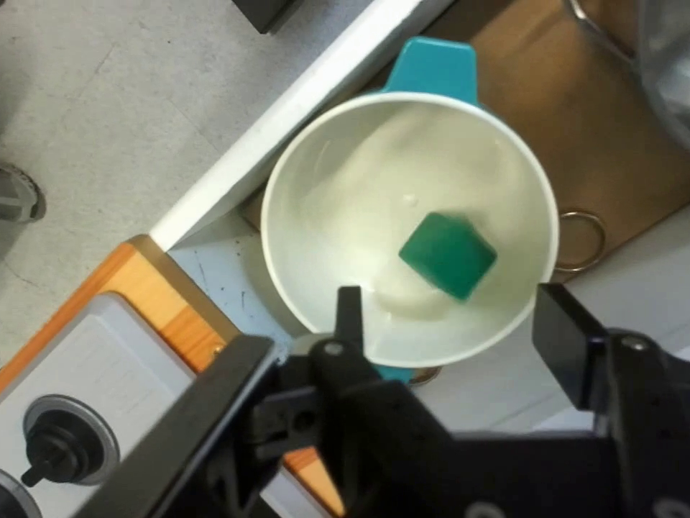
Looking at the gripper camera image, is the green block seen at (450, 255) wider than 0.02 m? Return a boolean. True
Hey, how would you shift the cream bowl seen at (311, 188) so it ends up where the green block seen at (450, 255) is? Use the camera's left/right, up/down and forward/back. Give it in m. 0.068 m right / 0.033 m down / 0.001 m back.
